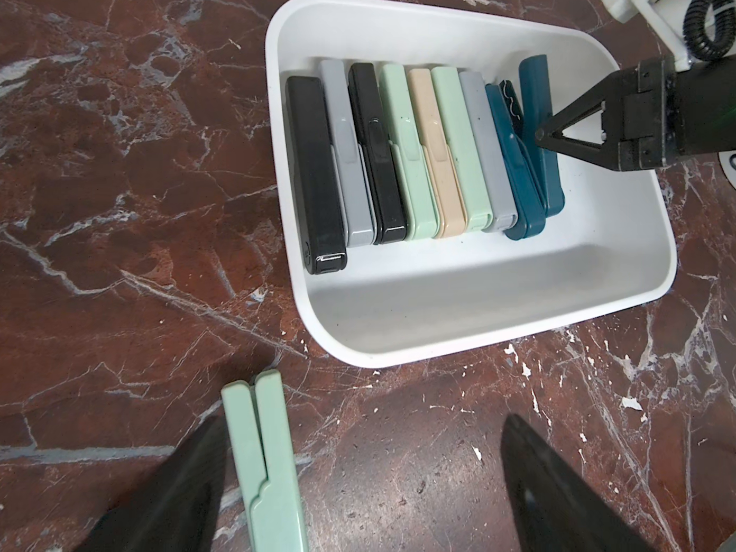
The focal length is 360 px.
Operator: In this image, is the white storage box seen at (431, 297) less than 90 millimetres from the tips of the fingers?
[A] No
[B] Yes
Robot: A
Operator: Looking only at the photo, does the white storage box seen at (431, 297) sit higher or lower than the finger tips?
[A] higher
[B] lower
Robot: A
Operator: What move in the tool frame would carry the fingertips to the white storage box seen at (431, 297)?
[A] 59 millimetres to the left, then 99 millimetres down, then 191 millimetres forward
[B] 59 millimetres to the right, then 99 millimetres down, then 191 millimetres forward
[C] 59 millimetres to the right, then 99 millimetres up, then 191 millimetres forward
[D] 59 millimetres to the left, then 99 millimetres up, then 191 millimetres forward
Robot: B
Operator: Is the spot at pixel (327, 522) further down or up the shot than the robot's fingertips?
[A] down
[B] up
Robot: A
